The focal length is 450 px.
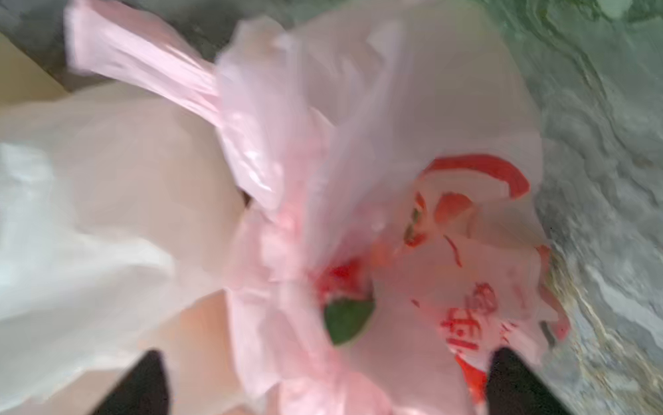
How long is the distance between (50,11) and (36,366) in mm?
336

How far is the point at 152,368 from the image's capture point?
108 mm

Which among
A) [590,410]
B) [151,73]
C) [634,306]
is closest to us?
[590,410]

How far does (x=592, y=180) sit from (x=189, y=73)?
0.239 meters

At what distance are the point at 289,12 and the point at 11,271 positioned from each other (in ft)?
0.771

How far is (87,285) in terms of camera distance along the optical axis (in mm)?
173

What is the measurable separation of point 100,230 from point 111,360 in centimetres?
5.3

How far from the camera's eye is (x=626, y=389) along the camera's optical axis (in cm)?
27.1

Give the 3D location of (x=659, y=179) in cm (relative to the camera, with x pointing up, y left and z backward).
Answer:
(1.7, -19.2, -26.2)

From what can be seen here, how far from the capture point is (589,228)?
0.894 feet

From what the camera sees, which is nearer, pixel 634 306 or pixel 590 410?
pixel 590 410

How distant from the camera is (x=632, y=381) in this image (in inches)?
10.65

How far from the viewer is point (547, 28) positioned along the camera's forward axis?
0.898 ft

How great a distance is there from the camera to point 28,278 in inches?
6.55

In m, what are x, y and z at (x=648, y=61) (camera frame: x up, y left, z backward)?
(0.083, -0.193, -0.260)

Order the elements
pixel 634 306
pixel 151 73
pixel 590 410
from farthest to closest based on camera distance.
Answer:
pixel 634 306 → pixel 151 73 → pixel 590 410

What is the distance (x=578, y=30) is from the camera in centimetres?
26.9

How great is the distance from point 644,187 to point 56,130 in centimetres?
30.9

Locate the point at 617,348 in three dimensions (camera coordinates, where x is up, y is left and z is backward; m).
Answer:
(-0.072, -0.163, -0.272)

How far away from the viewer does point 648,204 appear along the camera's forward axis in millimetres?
264

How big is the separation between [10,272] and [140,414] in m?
0.100

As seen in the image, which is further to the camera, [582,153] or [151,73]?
[582,153]
